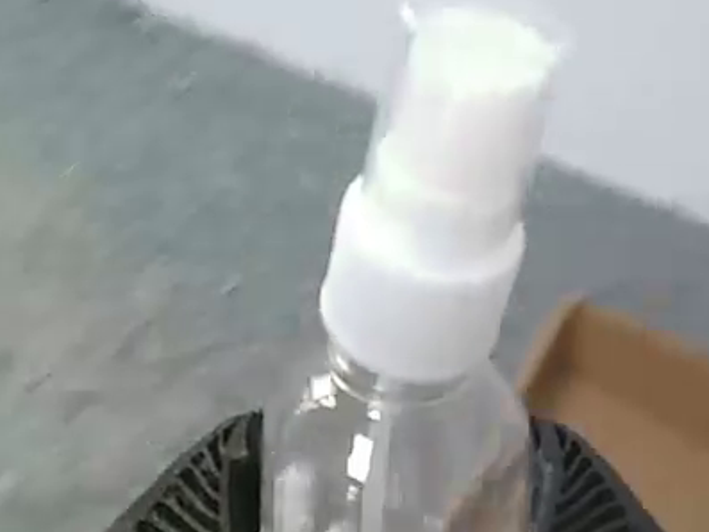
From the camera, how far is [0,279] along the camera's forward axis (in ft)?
1.449

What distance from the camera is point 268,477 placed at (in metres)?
0.121

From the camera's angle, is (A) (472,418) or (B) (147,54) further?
(B) (147,54)

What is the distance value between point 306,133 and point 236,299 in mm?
147

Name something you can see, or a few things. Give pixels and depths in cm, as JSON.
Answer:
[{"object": "bottle", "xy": [388, 529], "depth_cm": 11.9}]

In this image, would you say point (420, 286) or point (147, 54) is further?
point (147, 54)

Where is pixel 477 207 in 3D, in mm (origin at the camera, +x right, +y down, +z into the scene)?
(15, -7, 96)

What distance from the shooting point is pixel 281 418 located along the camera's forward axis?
0.122m

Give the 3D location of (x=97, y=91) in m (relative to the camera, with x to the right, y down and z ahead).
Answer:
(-0.165, -0.113, 0.544)

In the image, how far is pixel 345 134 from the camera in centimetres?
54.4

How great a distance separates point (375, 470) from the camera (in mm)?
116

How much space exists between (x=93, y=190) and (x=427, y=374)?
41.6 cm

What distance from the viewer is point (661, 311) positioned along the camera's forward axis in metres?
0.478

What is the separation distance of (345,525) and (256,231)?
368 mm

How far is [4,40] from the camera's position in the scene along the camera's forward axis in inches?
22.84

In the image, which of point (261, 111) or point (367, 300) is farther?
point (261, 111)

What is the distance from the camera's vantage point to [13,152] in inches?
19.76

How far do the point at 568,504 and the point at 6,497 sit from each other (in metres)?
0.319
